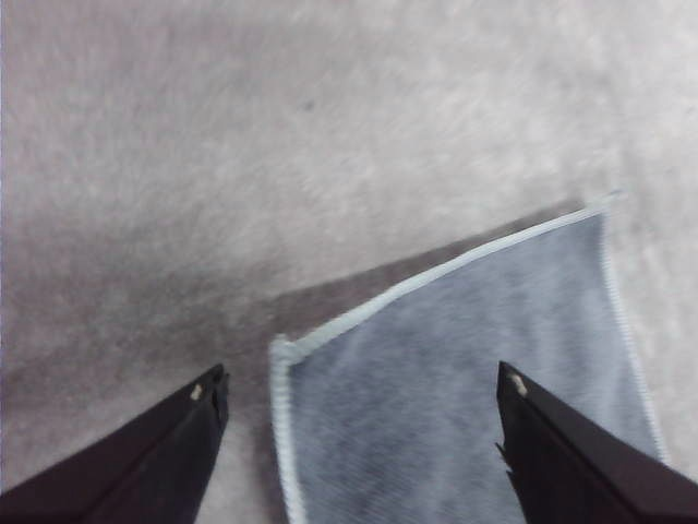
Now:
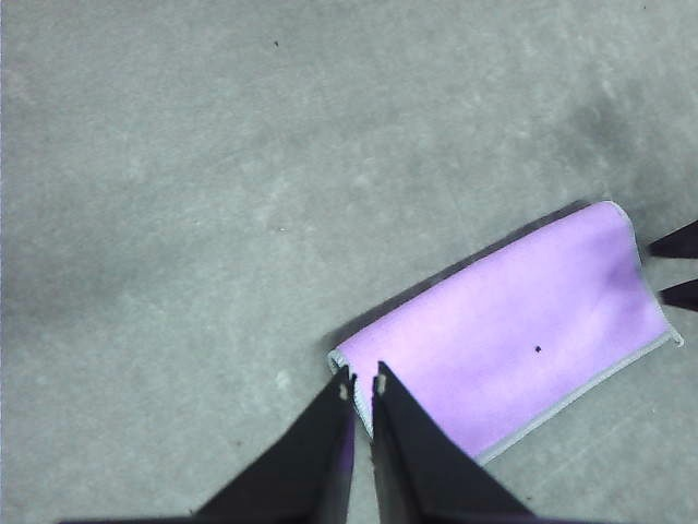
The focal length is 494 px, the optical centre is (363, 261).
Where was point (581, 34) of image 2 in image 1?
[629, 187]
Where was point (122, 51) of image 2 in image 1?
[23, 38]
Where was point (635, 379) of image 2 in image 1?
out of view
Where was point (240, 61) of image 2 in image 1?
[250, 118]
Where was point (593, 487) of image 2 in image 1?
out of view
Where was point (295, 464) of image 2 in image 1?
on the gripper
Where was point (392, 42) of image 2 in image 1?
[458, 146]
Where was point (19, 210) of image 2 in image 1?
out of view
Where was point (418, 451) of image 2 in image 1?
on the gripper
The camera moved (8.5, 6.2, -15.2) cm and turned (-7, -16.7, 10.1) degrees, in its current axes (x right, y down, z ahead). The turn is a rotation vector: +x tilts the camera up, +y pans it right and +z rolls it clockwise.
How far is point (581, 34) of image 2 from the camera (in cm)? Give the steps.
Same point in image 1: (629, 187)
Lens distortion: small
Corrected for the turn = (629, 187) rotated by (7, 16.7, -10.1) degrees = (842, 23)
Parallax in x = 842 - 581 = 261 px
Pixels from centre = 842 - 363 = 479 px
Depth = (focal length · move right - pixels from centre · move ahead) / parallax = (494 · 8.5 - 479 · (-15.2)) / 261 = (4199 - (-7280.8)) / 261 = 11479.8 / 261 = 44.0 cm
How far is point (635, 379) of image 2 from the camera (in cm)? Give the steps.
Same point in image 1: out of view, so can't triangulate
Estimated depth ≈ 39.2 cm
